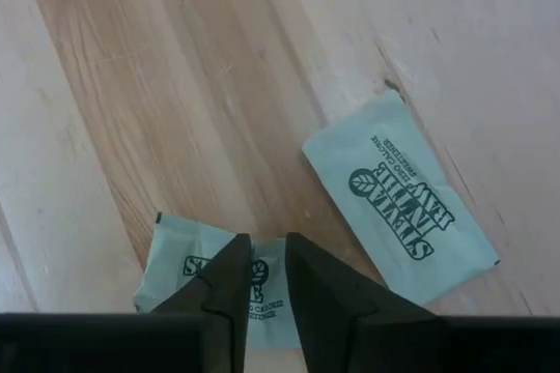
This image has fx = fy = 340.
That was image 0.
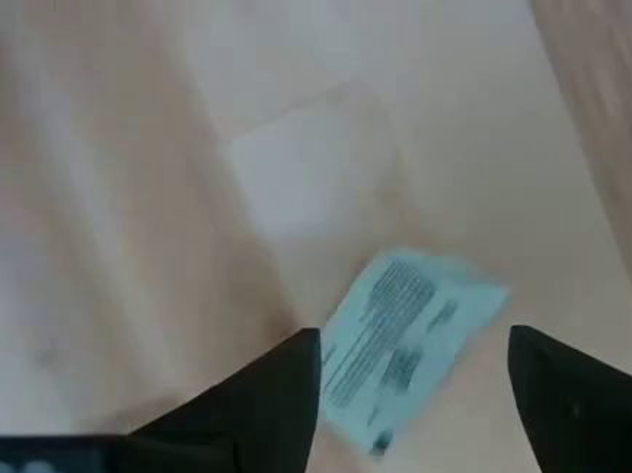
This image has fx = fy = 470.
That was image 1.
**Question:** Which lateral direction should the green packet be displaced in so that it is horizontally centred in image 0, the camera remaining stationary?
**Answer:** left

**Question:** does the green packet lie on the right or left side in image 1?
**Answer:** right

